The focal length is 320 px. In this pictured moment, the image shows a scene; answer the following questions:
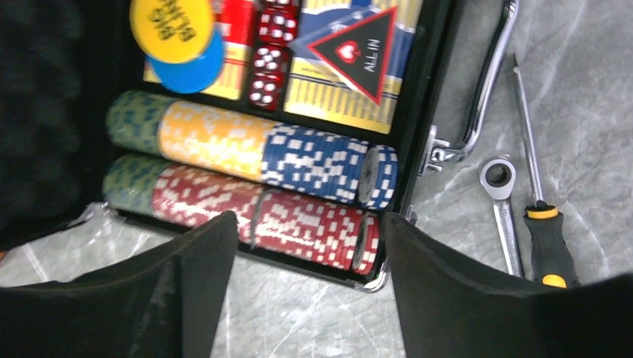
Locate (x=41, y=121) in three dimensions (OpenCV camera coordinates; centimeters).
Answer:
(-15.5, -3.1, 17.6)

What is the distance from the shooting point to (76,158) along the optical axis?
0.205 metres

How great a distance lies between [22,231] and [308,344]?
0.693ft

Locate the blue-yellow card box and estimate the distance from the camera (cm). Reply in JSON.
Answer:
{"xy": [340, 89], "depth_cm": 19.2}

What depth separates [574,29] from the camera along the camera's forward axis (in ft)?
0.630

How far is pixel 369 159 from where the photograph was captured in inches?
7.47

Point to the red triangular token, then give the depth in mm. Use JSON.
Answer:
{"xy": [358, 48], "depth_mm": 178}

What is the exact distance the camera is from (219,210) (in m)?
0.202

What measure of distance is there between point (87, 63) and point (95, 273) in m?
0.169

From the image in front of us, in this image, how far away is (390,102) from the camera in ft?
0.610

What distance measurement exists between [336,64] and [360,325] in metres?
0.196

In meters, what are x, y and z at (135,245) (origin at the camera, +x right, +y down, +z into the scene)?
(-0.160, 0.058, 0.275)

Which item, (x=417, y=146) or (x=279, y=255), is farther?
(x=279, y=255)

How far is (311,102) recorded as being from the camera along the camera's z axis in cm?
19.8

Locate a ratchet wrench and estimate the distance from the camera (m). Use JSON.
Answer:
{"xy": [501, 201], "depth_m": 0.215}

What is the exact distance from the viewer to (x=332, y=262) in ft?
0.654

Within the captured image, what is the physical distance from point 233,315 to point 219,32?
0.219m

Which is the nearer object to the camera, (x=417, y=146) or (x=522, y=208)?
(x=417, y=146)

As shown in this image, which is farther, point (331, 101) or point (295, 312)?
point (295, 312)

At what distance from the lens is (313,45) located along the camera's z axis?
0.182 meters
